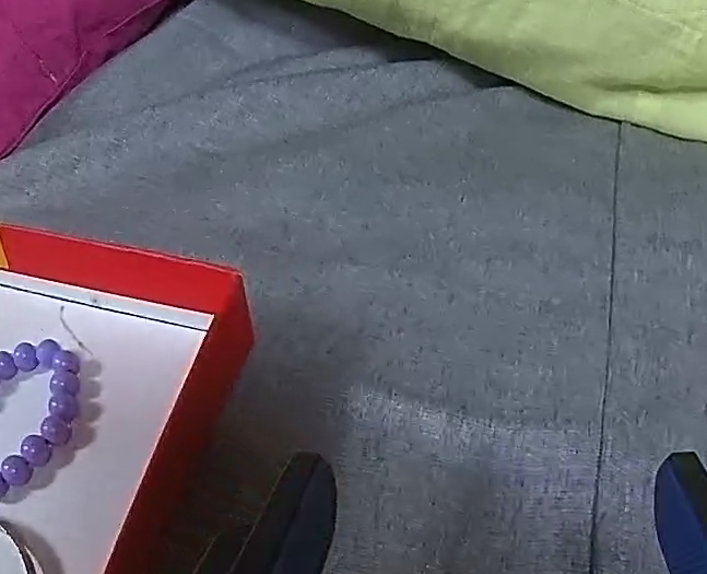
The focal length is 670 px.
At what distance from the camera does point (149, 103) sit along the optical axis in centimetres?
36.8

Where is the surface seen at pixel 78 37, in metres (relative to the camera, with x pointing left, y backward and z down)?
(0.178, -0.376, -0.152)

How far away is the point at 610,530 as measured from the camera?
17.4 cm

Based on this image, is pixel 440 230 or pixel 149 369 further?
pixel 440 230

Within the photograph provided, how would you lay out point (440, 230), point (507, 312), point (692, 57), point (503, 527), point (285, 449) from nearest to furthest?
point (503, 527), point (285, 449), point (507, 312), point (440, 230), point (692, 57)

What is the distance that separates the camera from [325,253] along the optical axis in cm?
26.8

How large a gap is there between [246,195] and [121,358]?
0.335ft

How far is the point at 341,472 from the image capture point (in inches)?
7.65

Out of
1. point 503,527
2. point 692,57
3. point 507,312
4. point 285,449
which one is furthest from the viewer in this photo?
point 692,57

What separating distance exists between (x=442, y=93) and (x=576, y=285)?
0.505ft

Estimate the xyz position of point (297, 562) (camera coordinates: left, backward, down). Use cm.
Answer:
(1.0, -9.4, 4.0)

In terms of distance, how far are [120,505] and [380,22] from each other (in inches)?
11.21

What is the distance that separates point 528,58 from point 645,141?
0.078 m

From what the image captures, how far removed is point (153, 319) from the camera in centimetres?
23.4

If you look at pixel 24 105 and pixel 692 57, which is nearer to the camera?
pixel 692 57

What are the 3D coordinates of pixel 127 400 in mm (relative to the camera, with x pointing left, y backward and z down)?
(75, -209, 36)

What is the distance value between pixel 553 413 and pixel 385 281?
0.271 feet

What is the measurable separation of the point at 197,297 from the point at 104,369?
0.042 metres

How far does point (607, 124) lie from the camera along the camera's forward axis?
344 millimetres

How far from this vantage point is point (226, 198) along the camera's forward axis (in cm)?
29.4

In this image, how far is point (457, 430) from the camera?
0.204 m

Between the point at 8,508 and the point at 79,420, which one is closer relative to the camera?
the point at 8,508

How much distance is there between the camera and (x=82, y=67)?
384mm
